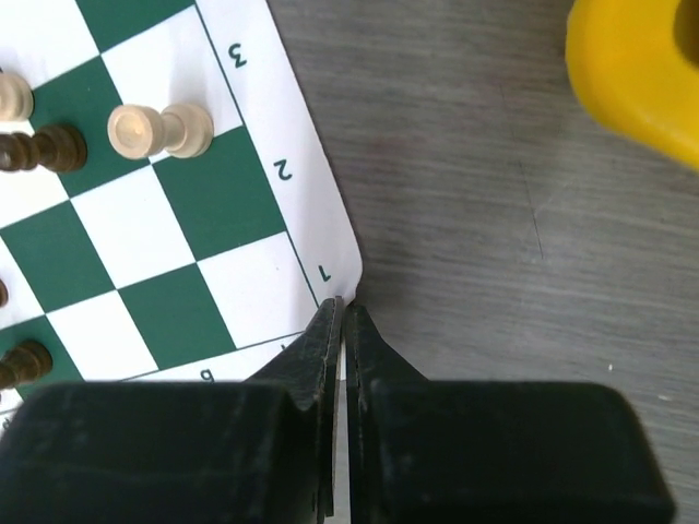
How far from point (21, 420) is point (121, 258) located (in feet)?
0.459

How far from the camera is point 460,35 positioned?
0.396 ft

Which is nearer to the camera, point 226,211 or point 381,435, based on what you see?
point 381,435

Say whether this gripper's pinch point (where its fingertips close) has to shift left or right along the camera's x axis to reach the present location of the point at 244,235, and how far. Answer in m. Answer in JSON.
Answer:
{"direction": "left", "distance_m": 0.034}

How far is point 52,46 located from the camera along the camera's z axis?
137 millimetres

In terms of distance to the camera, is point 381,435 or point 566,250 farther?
point 566,250

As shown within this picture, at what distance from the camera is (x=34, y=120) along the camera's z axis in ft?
0.479

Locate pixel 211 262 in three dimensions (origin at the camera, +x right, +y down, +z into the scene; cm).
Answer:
(-5.0, 0.0, 15.4)

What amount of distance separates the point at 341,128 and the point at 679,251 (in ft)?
0.364

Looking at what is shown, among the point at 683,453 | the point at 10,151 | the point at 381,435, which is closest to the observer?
the point at 381,435

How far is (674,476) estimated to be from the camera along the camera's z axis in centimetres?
15.4

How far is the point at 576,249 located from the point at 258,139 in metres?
0.107

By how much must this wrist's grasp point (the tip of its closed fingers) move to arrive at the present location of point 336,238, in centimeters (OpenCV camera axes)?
(-0.2, -2.6, -0.6)

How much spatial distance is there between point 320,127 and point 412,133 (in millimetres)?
29

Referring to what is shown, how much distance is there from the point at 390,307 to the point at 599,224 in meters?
0.071

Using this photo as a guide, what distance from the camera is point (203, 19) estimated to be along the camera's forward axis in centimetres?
12.8

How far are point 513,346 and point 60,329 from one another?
0.177 m

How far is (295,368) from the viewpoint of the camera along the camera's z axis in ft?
0.286

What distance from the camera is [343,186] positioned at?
139mm

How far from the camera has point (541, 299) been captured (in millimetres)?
141

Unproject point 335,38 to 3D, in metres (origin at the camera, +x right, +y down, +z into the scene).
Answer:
(-0.005, -0.066, 0.125)

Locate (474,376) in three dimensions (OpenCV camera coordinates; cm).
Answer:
(4.4, 4.1, 15.3)

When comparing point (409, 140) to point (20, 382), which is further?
point (20, 382)

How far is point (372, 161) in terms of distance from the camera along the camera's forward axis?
0.442ft

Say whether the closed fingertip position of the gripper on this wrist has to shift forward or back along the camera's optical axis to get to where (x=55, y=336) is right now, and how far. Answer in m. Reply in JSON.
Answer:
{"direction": "forward", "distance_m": 0.025}

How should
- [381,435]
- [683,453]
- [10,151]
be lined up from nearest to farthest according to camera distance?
[381,435] → [10,151] → [683,453]

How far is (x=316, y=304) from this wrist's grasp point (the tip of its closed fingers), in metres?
0.011
